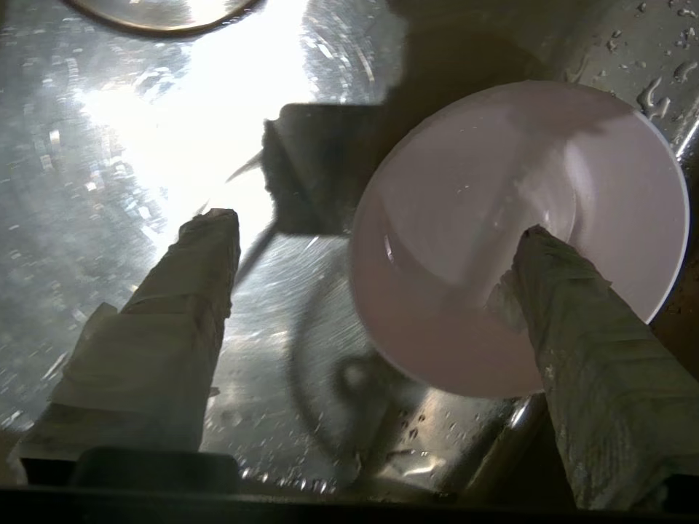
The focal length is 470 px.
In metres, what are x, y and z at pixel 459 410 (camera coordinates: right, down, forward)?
(0.058, 0.079, 0.249)

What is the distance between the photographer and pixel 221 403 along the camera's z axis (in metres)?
0.240

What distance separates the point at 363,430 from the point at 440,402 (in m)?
0.044

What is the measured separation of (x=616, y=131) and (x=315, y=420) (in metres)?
0.190

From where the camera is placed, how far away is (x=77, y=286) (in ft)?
0.688

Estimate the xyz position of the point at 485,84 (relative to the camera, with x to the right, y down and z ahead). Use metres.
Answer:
(0.054, -0.071, 0.189)

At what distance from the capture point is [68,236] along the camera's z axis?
0.660 ft

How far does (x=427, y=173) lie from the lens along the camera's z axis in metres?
0.197

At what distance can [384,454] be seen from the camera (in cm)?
25.9

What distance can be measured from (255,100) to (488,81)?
0.307 ft

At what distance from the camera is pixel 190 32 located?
17.5 centimetres

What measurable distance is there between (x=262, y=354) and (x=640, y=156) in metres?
0.180

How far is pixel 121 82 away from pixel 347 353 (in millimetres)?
156

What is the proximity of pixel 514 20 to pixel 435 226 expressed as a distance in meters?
0.085

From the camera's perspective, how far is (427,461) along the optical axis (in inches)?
10.26

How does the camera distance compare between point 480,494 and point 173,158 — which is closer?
point 173,158

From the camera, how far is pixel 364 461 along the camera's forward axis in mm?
260

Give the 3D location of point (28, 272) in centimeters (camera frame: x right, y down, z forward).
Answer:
(-14.6, 0.5, 20.5)

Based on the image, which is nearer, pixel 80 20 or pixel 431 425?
pixel 80 20

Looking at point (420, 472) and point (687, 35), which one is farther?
point (420, 472)

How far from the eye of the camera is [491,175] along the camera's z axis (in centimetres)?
19.9
